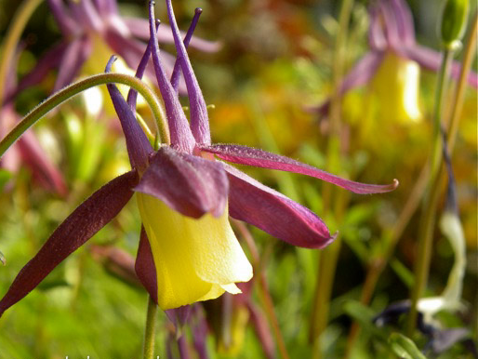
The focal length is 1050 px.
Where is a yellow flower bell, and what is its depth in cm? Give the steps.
Location: (192, 254)
Opposite edges: (137, 202), (235, 293)
Apparent size = √((235 - 137)² + (293 - 202)²) = 134 px
Actual size ≈ 1.4 cm
Depth = focal length × actual size / apparent size = 1050 × 1.4 / 134 = 11.0 cm
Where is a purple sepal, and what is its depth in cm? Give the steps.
Location: (288, 166)
Opposite edges: (203, 146), (392, 189)
Apparent size = √((392 - 203)² + (189 - 146)²) = 194 px
Actual size ≈ 2.1 cm
Depth = focal length × actual size / apparent size = 1050 × 2.1 / 194 = 11.4 cm
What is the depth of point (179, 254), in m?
0.11
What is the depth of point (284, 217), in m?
0.12
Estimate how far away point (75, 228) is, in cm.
11.5
